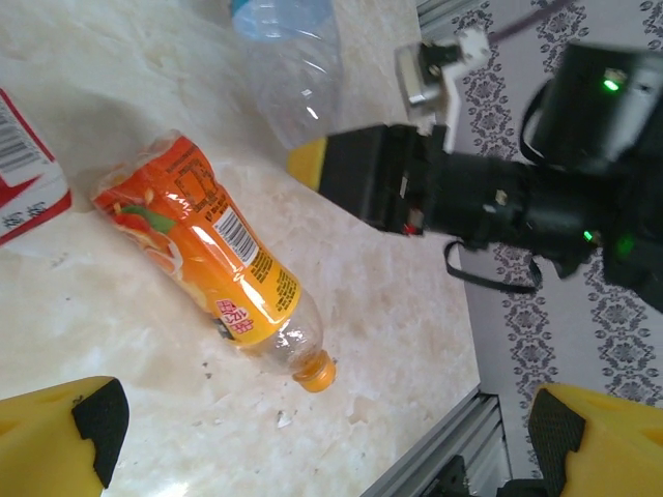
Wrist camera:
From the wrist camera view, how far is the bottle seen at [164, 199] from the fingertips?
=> I'd put it at 15.0 cm.
